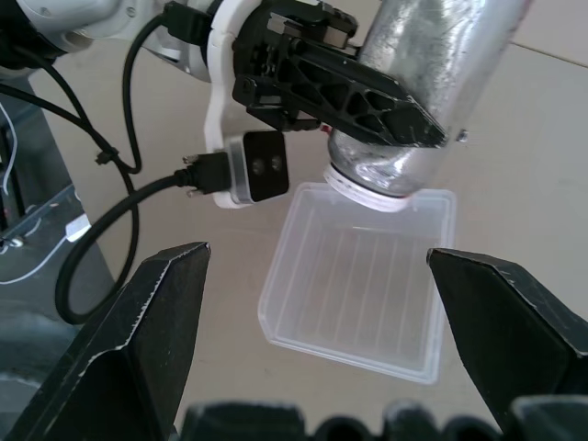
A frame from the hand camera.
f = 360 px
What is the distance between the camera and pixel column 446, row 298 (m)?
0.093
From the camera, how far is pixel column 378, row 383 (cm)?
22.2
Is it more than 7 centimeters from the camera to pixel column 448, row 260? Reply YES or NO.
YES
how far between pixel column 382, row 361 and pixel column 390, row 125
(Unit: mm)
155
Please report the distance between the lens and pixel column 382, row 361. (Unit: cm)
22.9
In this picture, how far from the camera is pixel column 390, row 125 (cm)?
13.8
